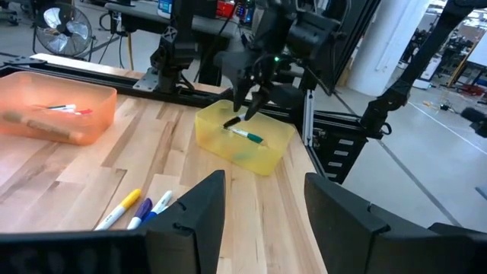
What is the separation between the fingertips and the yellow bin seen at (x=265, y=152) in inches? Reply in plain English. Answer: My estimate: 13.6 inches.
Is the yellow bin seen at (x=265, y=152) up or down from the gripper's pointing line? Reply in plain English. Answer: You'd move down.
